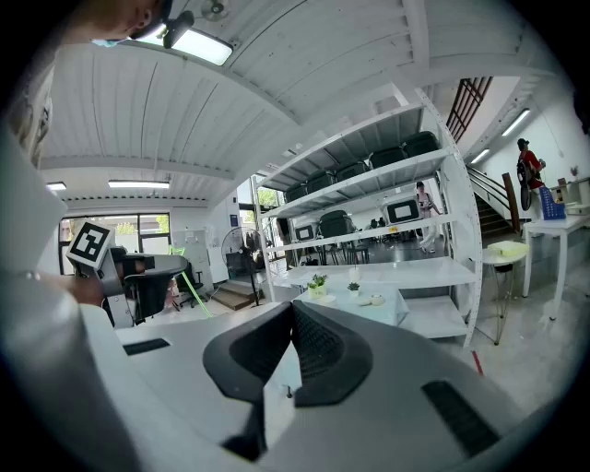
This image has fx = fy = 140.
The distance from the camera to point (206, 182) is 321.8 cm.
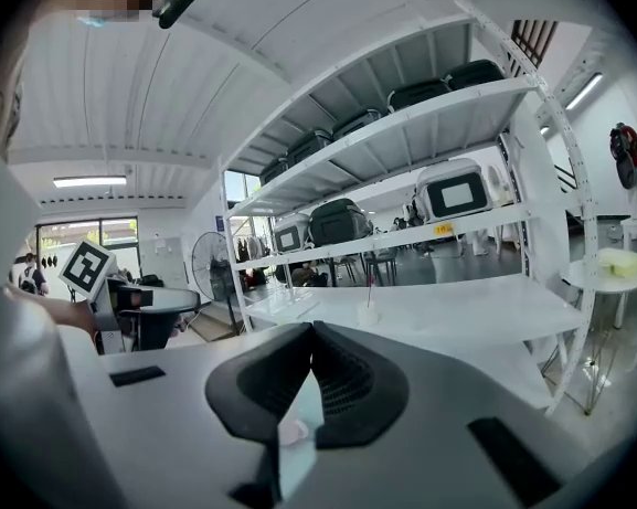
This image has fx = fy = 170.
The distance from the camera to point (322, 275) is 295.3 cm.
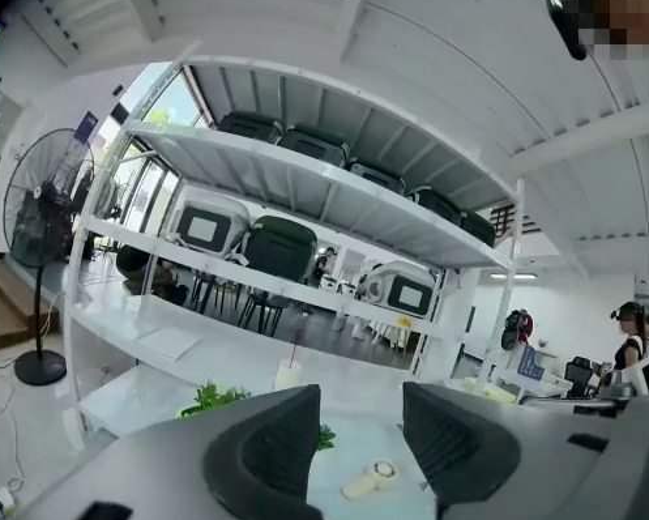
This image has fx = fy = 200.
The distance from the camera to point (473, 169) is 82.4 cm.
